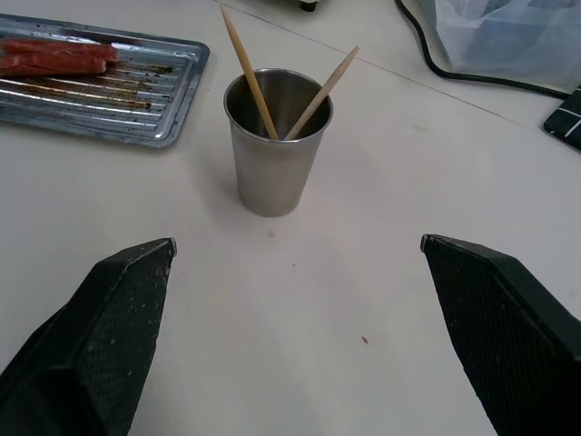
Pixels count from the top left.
Input: Is the cup at (273,167) more than 14 inches from where the picture was taken?
Output: no
Input: Work out how far point (487,389) is from the cup at (273,167).
Output: Around 6.5 inches.
Input: Need to know the nearer one: point (370,418) or point (106,138).
Output: Point (370,418) is closer.
Input: Can you tell how far point (171,146) is from the camera?
Output: Roughly 11.8 inches from the viewpoint.
Input: If you measured straight from point (370,418) to point (106,138) with a ruler, what would you get?
Output: Roughly 10.8 inches in a straight line.
Input: Tell me how far into the scene point (152,206) sits, measured from the camera.
Output: Its depth is about 10.6 inches.
